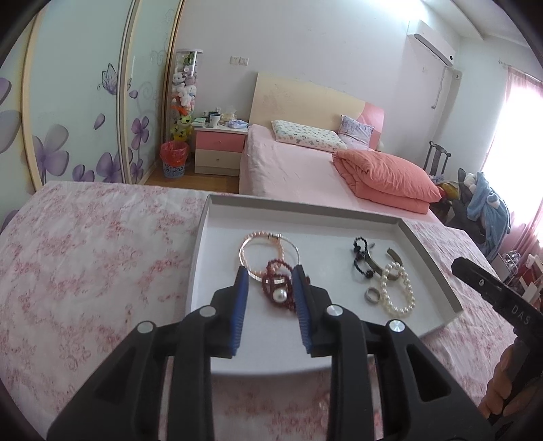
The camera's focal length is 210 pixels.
Query: Compared with the spot at x=346, y=169, is the spot at x=306, y=73 closer to the camera?
Result: Nope.
Query: Which one is closer up, the spot at x=342, y=79 or the spot at x=250, y=173?
Result: spot at x=250, y=173
Query: what is distance of the spot at x=437, y=125 to the camera
(Unit: feet) Digits only.
Result: 7
Query: What's the depth to the spot at x=249, y=155? (Unit: feet) Digits only.
Result: 5
Query: Tell me the distance between the spot at x=250, y=173 and the spot at x=249, y=155. (Unit: feet) Digits only.
Result: 1
